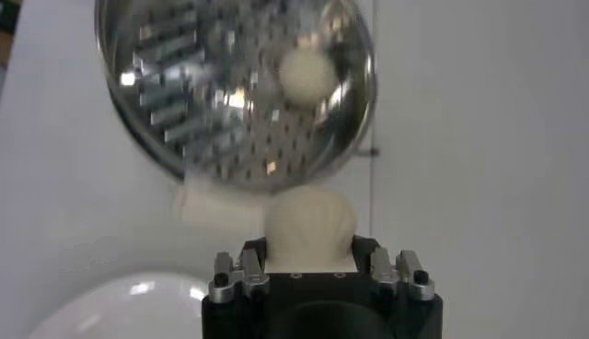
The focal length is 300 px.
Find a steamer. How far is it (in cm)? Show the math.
Pixel: (185, 102)
Edge pixels: (110, 97), (375, 97)
Span in pixels = 375 - 110 = 265 px
True span ≈ 28.7 cm
Depth = focal length * true span / span in pixels = 300 * 28.7 / 265 = 32.5 cm
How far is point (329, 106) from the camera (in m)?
0.404
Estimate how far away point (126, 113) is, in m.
0.303
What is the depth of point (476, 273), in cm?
66.4
